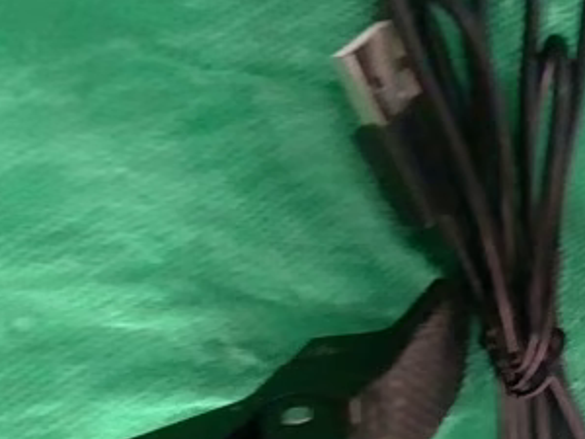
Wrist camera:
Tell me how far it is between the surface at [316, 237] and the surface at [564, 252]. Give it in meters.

0.048 m

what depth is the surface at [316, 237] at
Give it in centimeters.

15.4 cm

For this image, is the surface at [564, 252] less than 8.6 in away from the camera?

Yes

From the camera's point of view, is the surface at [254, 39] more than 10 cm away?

Yes

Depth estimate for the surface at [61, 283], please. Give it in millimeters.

154 mm

